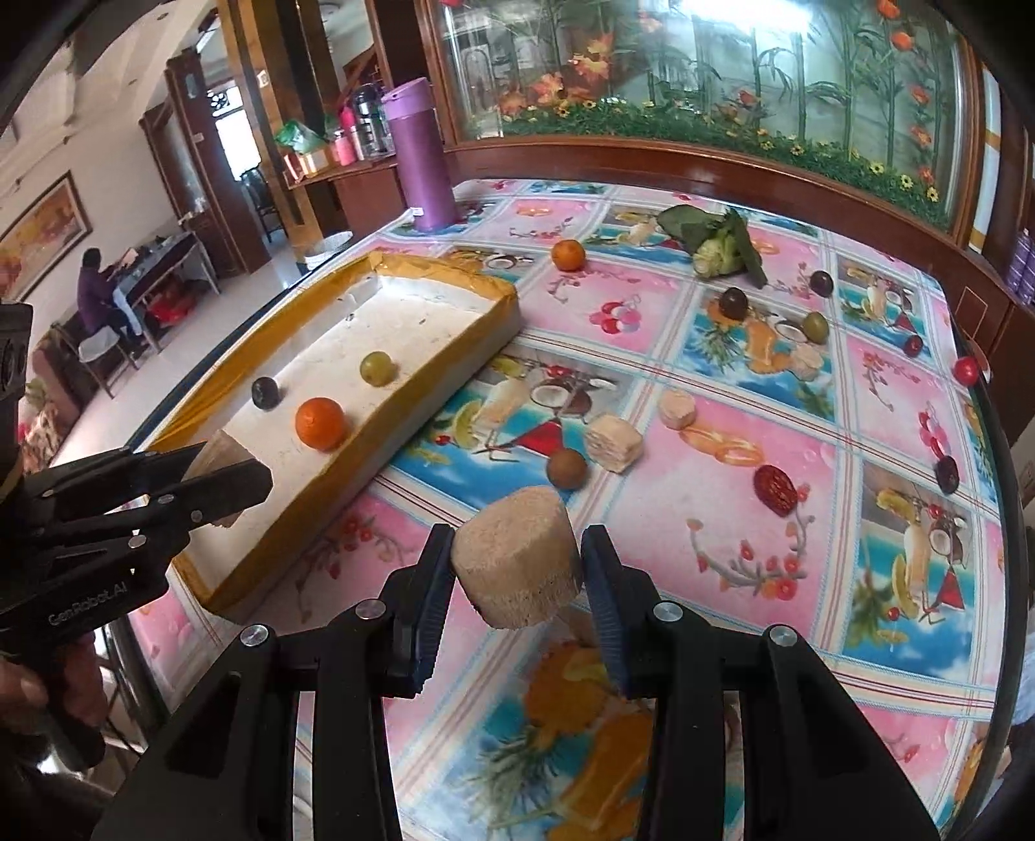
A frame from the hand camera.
[request] versus the purple tumbler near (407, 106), is the small round brown fruit near (566, 468) farther or closer in camera depth?
[reply] Closer
[request] Moving the small round brown fruit near (566, 468) horizontally to reach the purple tumbler: right or left?
[reply] Left
[request] Image-space vertical direction needed to move the small round brown fruit near (566, 468) onto the purple tumbler: up or down?
[reply] Up
[request] The location of the yellow-rimmed white tray near (440, 319): how do I move the dark fruit near (264, 389) there, using the camera's left/right, up/down and forward/back? (in m)
[reply] 0.142 meters to the right, 0.060 meters up, 0.045 meters forward
